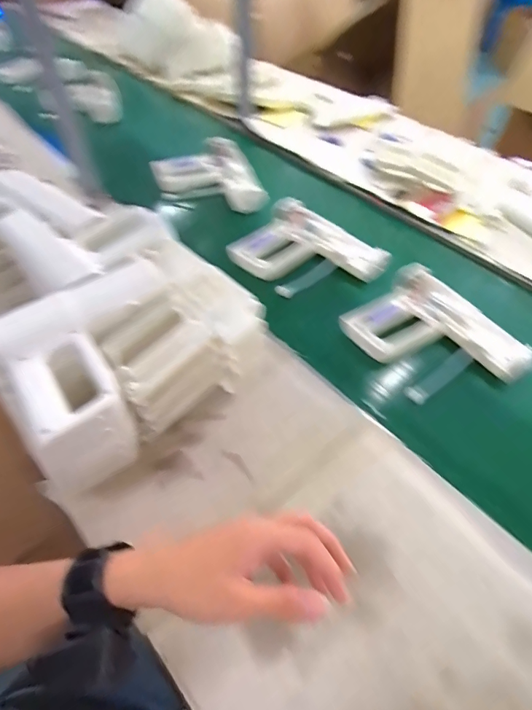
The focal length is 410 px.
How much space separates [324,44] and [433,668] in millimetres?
2102

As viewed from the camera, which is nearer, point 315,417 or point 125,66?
point 315,417

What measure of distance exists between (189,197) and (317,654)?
794mm

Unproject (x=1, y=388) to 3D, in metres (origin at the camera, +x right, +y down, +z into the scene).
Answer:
(-0.283, 0.035, 0.435)

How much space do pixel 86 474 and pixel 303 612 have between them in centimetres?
27.9

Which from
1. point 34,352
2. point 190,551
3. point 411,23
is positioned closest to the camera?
point 190,551

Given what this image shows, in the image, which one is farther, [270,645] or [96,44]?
[96,44]

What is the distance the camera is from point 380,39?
1536 millimetres

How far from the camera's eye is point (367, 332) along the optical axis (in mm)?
605

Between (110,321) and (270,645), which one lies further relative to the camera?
(110,321)

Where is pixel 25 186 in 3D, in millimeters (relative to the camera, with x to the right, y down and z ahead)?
(-402, -280, 679)

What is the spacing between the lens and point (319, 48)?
1.721 m

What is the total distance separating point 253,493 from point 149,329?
230 mm

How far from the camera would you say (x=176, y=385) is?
463 millimetres

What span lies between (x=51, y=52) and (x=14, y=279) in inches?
37.03

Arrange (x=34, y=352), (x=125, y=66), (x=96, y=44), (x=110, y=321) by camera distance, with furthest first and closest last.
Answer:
(x=96, y=44), (x=125, y=66), (x=110, y=321), (x=34, y=352)

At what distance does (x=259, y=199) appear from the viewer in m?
0.795

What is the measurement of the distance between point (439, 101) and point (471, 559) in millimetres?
1682

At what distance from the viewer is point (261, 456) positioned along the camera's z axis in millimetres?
505

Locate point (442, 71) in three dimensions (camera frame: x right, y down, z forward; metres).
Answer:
(0.636, -1.022, 1.465)

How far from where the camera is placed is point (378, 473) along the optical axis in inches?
18.87

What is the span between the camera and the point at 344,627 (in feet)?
1.264

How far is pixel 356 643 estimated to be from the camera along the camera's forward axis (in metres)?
0.376
